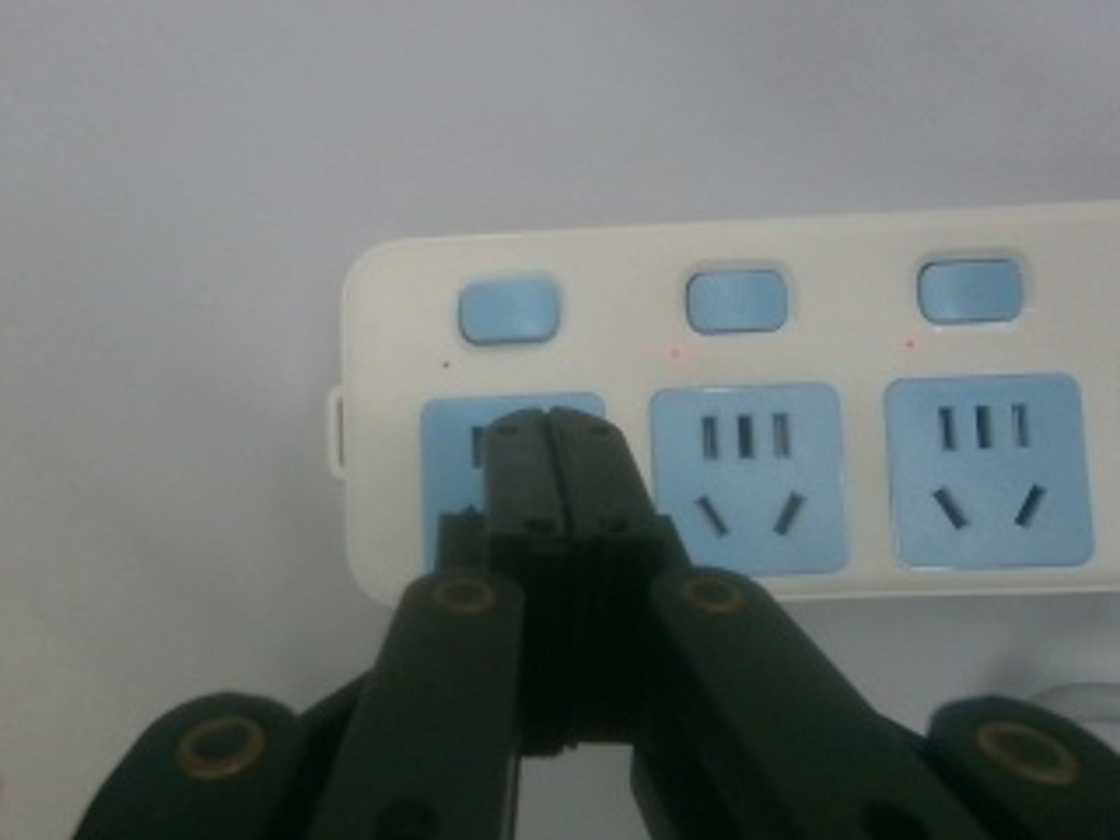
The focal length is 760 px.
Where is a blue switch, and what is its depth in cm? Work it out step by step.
Pixel: (509, 306)
Endpoints: (459, 314), (557, 308)
Size in the image = sqrt((557 - 459)**2 + (314 - 308)**2) = 98 px
Physical size ~ 1.8 cm
Depth = focal length * physical size / size in the image = 760 * 1.8 / 98 = 14.0 cm
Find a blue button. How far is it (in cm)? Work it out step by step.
Pixel: (971, 288)
Endpoints: (918, 292), (1023, 292)
Size in the image = 1023 - 918 = 105 px
Physical size ~ 1.9 cm
Depth = focal length * physical size / size in the image = 760 * 1.9 / 105 = 13.8 cm
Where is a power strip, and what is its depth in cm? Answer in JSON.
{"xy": [908, 390], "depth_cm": 13.7}
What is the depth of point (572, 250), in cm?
14.4
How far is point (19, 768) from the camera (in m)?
0.17
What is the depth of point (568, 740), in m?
0.08
